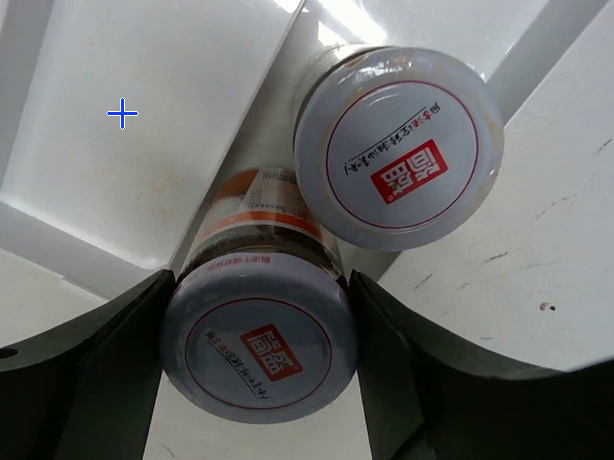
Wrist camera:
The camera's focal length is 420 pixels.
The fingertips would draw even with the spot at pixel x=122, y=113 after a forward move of 9.5 cm.
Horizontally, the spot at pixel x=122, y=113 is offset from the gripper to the left.
